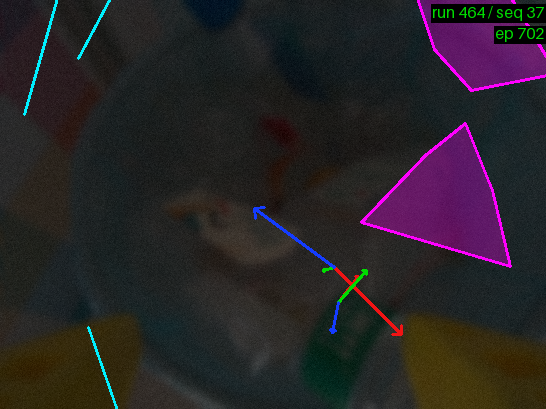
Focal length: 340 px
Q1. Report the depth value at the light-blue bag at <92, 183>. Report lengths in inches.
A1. About 7.6in

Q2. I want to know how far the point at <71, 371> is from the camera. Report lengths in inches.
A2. About 2.5in

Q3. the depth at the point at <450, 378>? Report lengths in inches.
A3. About 2.8in

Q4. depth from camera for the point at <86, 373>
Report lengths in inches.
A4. About 2.7in

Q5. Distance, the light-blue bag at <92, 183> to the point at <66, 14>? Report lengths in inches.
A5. About 9.6in

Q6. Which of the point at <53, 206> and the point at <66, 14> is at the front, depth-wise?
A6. The point at <66, 14>

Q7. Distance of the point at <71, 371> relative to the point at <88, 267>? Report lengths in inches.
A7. About 5.0in

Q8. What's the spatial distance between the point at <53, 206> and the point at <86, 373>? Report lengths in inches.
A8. About 14.9in

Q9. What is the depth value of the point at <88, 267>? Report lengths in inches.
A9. About 6.9in

